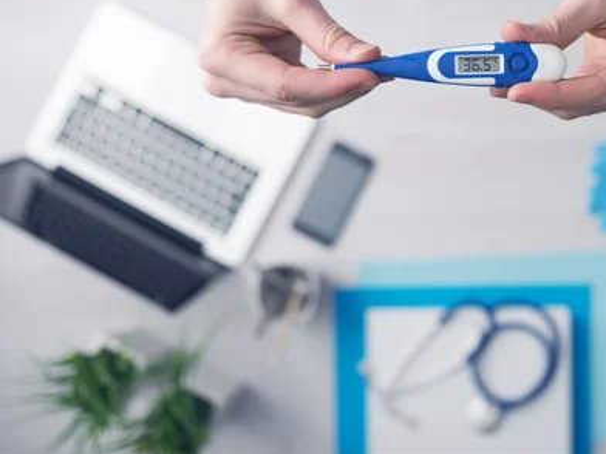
1. Could you tell me how long the laptop keyboard at x=156, y=158 is in the real world?
0.25 m
2. Estimate the camera's range to the blue folder at x=540, y=274.
1.73 m
3. Teleop here, how wide is the stethoscope at x=480, y=345 so I can set the jaws?
0.17 m
